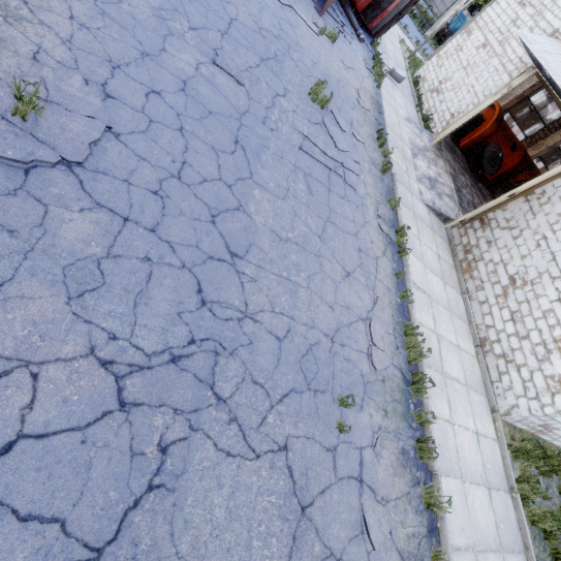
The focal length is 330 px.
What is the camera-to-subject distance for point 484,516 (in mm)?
6133

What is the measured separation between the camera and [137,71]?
197 inches

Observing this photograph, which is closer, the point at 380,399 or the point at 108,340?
the point at 108,340

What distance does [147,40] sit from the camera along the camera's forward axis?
17.8 feet

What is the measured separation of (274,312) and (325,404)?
1.51 m

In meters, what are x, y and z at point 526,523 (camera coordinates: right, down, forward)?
(5.04, 4.96, 6.71)

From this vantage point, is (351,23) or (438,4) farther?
(438,4)

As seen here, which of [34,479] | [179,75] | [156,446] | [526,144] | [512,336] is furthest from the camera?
[526,144]

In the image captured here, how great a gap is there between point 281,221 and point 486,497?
21.8 feet

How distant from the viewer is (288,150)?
686 cm

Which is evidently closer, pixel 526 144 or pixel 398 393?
pixel 398 393

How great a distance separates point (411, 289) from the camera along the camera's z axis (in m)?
7.60

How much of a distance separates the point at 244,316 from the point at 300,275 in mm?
1442

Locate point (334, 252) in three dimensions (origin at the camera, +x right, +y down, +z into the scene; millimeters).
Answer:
(1064, -553, 6430)

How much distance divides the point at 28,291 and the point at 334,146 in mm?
7153

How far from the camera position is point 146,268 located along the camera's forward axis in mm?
3887

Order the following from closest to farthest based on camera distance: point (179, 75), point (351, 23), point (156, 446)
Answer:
point (156, 446) < point (179, 75) < point (351, 23)

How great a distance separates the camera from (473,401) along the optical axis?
7656 mm

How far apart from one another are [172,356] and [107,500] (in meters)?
1.31

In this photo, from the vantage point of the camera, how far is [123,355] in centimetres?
338

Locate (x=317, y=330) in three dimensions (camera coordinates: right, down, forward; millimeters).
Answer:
(603, 785, 5279)

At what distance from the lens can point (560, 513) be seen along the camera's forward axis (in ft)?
26.8

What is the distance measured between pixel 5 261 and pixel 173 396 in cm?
198
